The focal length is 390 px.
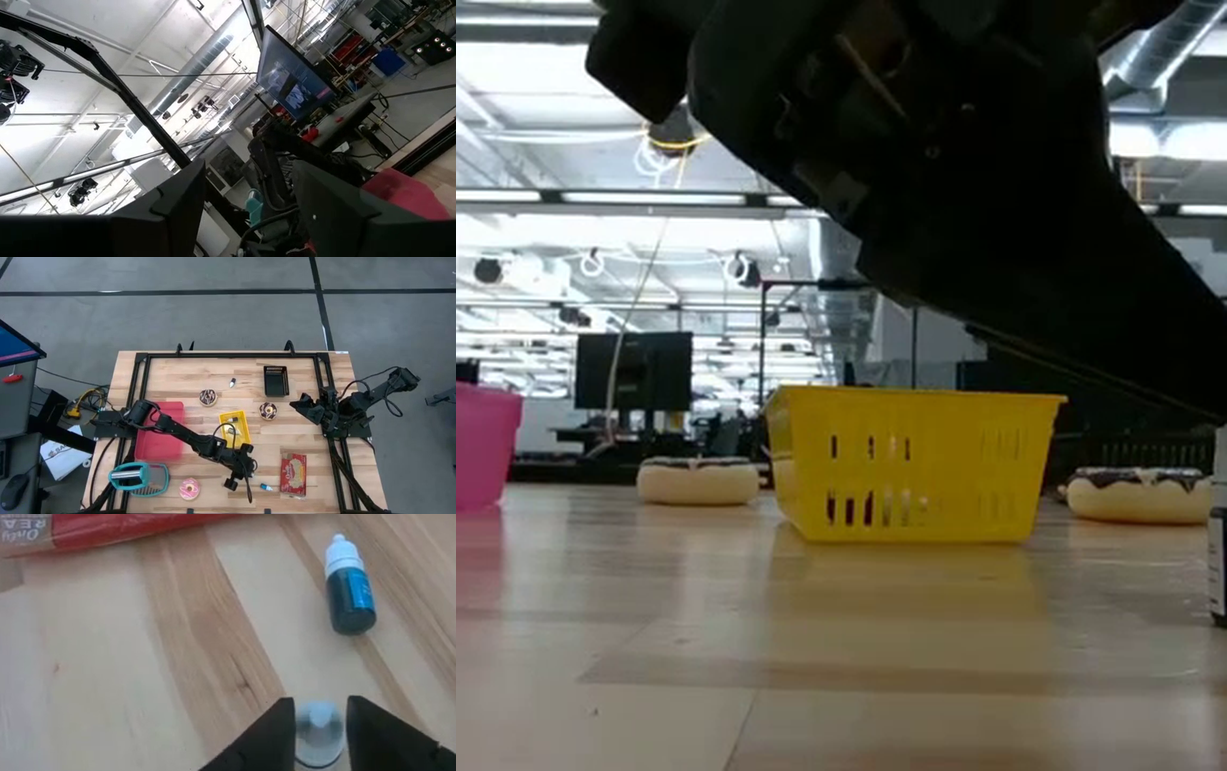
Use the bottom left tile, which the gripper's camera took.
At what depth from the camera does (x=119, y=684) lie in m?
0.17

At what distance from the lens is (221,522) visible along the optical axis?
0.21 m

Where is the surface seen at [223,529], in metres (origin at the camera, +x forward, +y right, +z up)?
(0.204, -0.002, 0.059)

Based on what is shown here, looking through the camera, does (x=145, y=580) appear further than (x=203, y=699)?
Yes

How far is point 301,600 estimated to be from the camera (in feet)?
0.58

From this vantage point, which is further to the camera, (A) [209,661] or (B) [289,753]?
(A) [209,661]

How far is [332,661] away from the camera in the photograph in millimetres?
160

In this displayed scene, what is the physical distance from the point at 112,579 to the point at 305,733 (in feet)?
0.42

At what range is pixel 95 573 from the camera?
20.0 centimetres

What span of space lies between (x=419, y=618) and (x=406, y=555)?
37 millimetres

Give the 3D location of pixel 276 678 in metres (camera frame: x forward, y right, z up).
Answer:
(0.160, 0.020, -0.015)

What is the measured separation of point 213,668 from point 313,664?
4.2cm

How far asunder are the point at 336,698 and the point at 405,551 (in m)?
0.09

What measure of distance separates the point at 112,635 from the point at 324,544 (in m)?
0.11

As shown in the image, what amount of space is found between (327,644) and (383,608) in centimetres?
3.2

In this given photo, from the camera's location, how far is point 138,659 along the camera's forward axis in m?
0.17

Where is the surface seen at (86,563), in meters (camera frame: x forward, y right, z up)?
(0.204, -0.069, 0.039)

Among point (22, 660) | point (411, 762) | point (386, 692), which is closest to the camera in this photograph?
point (411, 762)

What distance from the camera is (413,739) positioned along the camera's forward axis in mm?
73

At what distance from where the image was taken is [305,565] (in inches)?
7.34

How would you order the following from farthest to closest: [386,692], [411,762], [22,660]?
[22,660] > [386,692] > [411,762]

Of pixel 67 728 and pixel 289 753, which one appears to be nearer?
pixel 289 753

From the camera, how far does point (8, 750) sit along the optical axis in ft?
0.53
